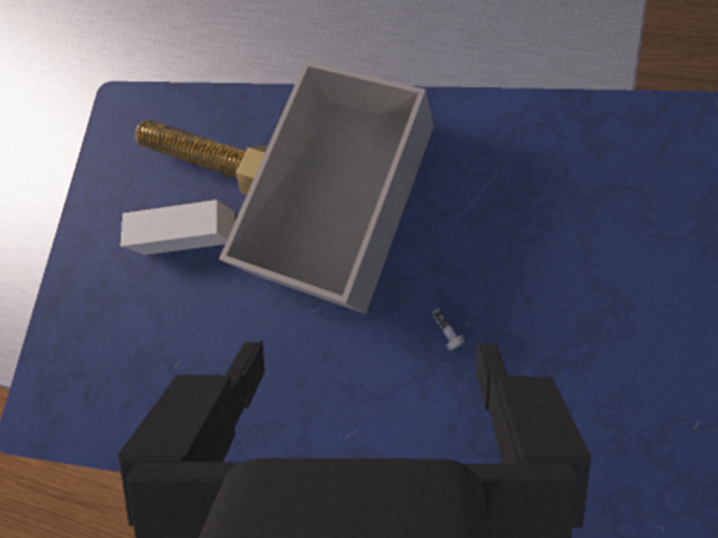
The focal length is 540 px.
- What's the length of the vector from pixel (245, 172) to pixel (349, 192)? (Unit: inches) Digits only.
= 2.6
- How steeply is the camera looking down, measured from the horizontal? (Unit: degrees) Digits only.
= 72
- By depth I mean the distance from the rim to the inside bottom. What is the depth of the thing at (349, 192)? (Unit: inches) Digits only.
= 1.8
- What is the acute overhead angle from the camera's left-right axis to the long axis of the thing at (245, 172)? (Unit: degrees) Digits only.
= 22
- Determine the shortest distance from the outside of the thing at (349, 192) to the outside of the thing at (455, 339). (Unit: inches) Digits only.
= 1.6
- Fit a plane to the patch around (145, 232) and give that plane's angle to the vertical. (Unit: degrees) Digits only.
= 90
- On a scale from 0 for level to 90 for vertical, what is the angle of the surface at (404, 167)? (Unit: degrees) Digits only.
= 89
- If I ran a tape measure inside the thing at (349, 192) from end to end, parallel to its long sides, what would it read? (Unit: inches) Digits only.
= 5.0
